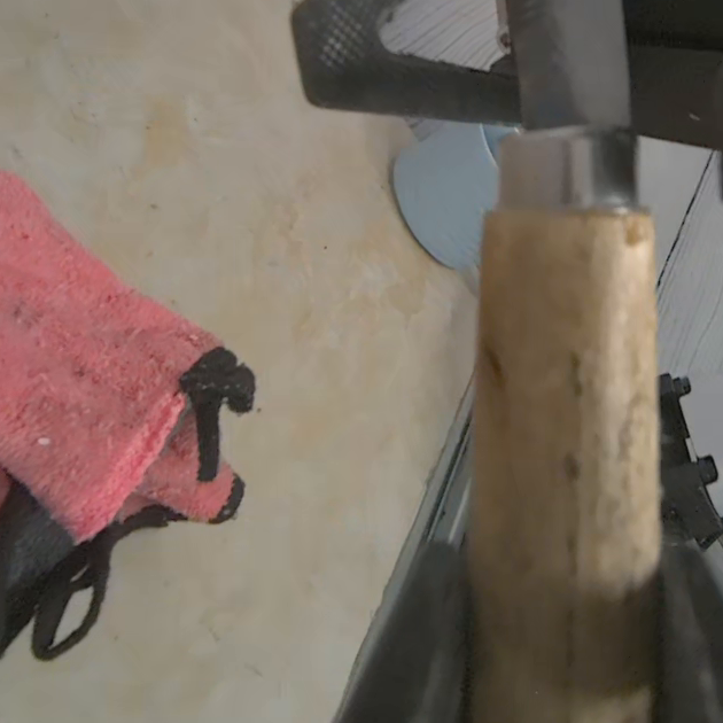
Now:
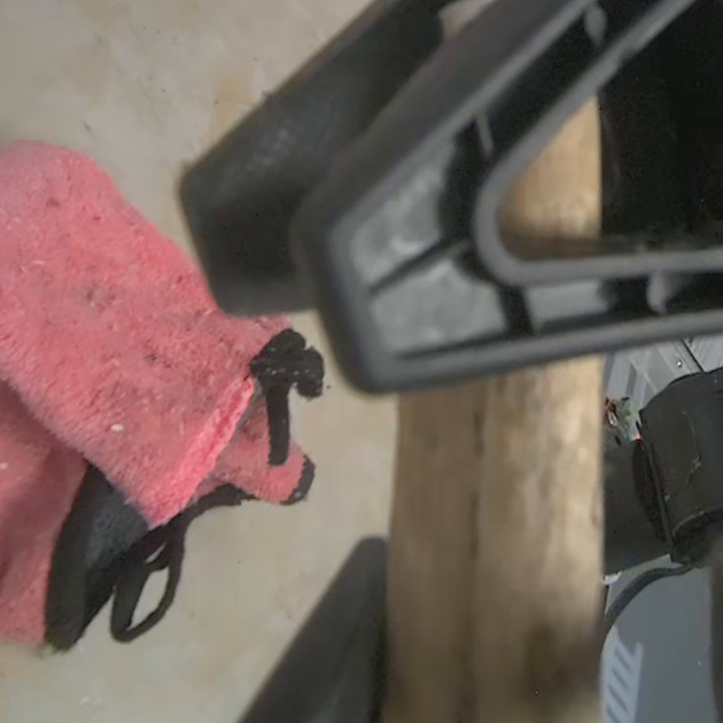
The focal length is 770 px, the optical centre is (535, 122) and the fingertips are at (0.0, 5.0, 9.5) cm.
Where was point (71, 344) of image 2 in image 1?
out of view
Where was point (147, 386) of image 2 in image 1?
[75, 400]
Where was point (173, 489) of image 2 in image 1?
[101, 503]
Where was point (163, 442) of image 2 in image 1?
[91, 456]
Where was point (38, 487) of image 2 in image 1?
out of view
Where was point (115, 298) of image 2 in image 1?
[43, 316]
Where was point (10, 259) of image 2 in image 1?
out of view
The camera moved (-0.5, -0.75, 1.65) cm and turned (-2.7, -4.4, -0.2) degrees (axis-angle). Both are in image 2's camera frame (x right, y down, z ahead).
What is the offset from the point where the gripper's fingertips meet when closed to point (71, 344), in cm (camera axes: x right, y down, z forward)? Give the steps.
In image 1: out of view, so can't triangulate
Estimated depth ≈ 23.5 cm
Right of the camera ≈ -14.2 cm
Down from the camera ≈ 6.3 cm
From the fingertips = (right, down, depth) − fingertips = (-14.2, 6.3, 23.5) − (0.0, 5.0, 9.5) = (-14.2, 1.3, 14.0) cm
Between the fingers? no
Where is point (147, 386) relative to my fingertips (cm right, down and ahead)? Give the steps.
In image 1: (75, 400)
Lens distortion: small
Without the rotation = (75, 400) rotated by (2.7, 4.4, 0.2) degrees = (157, 348)
Parallax in y = 348 − 386 = -38 px
Pixels from centre = 348 − 122 = 226 px
Depth = (focal length × move down − pixels from centre × move ahead) ÷ parallax = (770 × (-0.75) − 226 × 1.65) ÷ (-38) = (-577.5 − 372.9) ÷ (-38) = -950.4 ÷ (-38) = 25.0 cm
Right of the camera ≈ -12.7 cm
Down from the camera ≈ 8.0 cm
From the fingertips = (right, down, depth) − fingertips = (-12.7, 8.0, 25.0) − (0.0, 5.0, 9.5) = (-12.7, 3.0, 15.5) cm
Between the fingers? no
